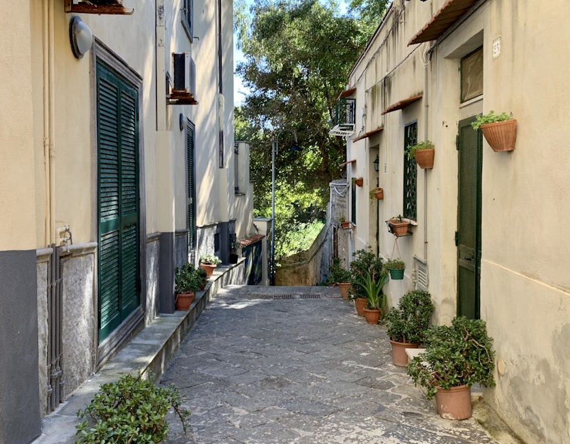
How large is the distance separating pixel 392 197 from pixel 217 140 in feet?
20.4

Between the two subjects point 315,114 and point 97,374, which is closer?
point 97,374

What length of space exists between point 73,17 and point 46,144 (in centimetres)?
107

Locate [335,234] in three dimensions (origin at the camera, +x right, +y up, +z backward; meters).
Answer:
(1.47, -0.36, -16.44)

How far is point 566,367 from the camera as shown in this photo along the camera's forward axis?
3077 mm

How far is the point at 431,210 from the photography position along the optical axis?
5.77m

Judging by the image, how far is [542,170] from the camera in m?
3.37

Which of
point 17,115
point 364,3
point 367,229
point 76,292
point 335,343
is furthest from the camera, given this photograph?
point 364,3

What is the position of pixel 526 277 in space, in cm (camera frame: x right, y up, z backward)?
(154, -35, -359)

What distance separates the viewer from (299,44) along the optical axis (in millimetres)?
18999

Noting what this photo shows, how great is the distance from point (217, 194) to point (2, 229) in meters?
10.3

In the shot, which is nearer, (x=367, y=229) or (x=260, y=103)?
(x=367, y=229)

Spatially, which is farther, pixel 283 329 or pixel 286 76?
pixel 286 76

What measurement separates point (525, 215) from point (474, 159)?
1.29 metres

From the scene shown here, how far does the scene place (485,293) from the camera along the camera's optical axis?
14.2 feet

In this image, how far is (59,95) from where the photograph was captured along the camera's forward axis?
370 centimetres

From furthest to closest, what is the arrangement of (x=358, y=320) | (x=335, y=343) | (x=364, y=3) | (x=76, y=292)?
(x=364, y=3) → (x=358, y=320) → (x=335, y=343) → (x=76, y=292)

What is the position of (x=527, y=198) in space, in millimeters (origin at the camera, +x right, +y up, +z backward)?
(1538, 148, -3576)

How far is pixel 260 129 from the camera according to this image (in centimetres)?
2160

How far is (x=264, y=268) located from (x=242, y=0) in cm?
1210

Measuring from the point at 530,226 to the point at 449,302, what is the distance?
2027mm

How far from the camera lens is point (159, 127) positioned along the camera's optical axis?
6.97 metres

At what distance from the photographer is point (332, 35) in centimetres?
1827
